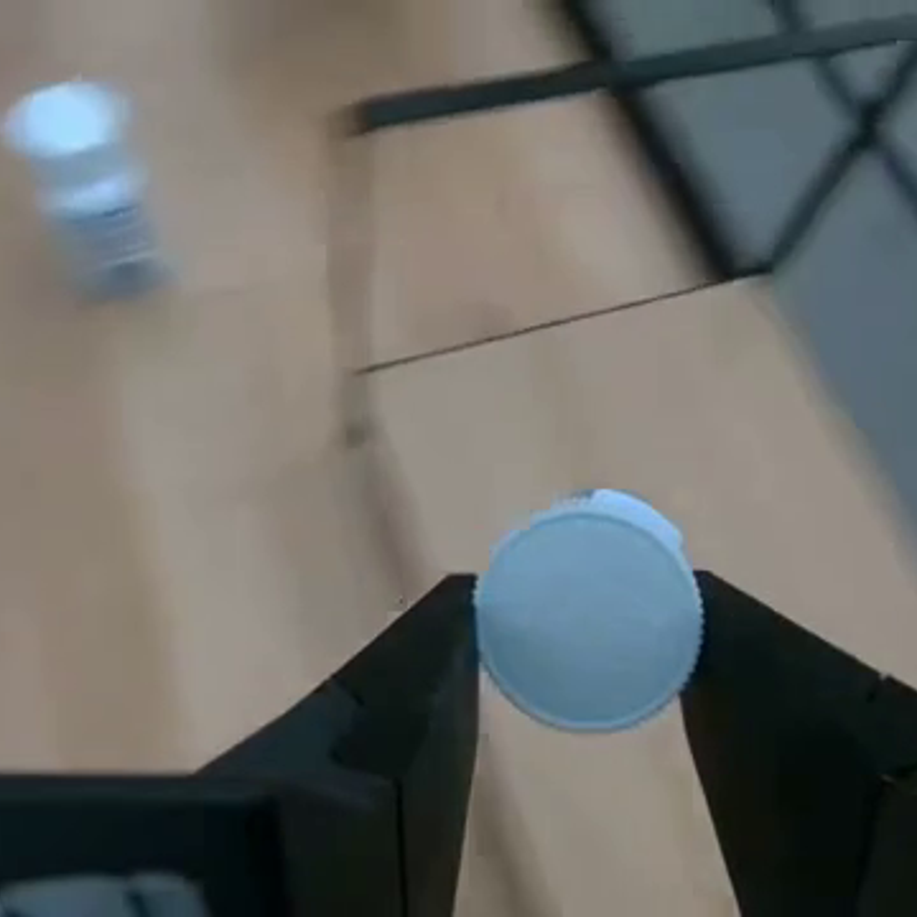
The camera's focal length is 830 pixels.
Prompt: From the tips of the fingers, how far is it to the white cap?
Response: 1.6 centimeters, roughly.

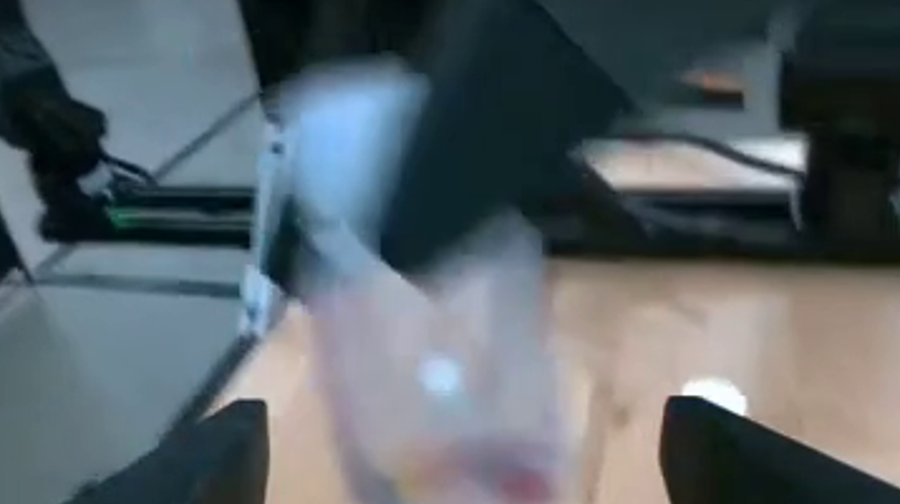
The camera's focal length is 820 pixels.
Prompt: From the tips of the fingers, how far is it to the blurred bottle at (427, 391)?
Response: 0.7 centimeters, roughly.

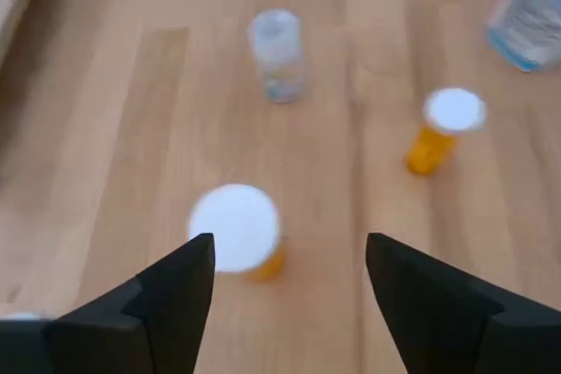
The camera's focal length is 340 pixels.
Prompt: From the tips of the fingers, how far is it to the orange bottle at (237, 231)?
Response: 5.6 centimeters, roughly.

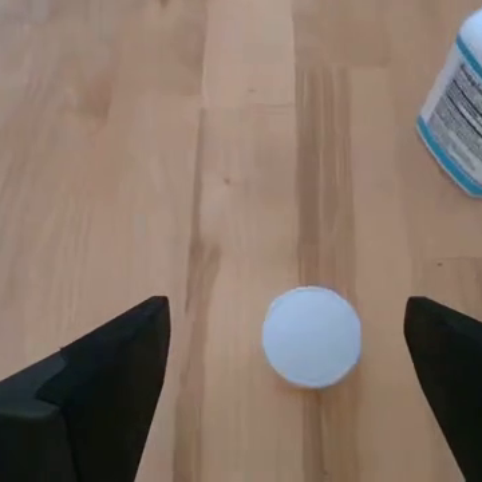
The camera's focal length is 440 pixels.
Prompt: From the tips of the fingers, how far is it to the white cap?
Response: 0.8 centimeters, roughly.

